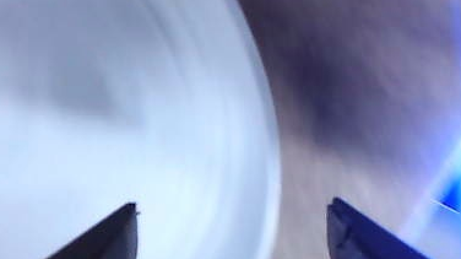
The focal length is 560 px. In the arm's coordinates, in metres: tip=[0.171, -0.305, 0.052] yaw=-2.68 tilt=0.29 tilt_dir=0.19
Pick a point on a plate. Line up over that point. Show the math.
Plate: pixel (48, 65)
Where the gripper would land: (271, 179)
Offset right in the picture ≈ -0.068 m
Offset up in the picture ≈ 0.028 m
Picture right, in the arm's axes = (cos(yaw), sin(yaw)) = (cos(-2.68), sin(-2.68)) = (-0.895, -0.445)
Picture up, in the arm's axes = (-sin(yaw), cos(yaw)) = (0.445, -0.895)
Move = offset right × picture right + offset up × picture up = -0.068 × (-0.895, -0.445) + 0.028 × (0.445, -0.895) = (0.073, 0.005) m
New position = tip + move = (0.171, -0.305) + (0.073, 0.005) = (0.244, -0.300) m
Length of the move = √(0.073² + 0.005²) = 0.073 m
Lined up already (within 0.02 m)? 0.073 ≥ 0.02, so no
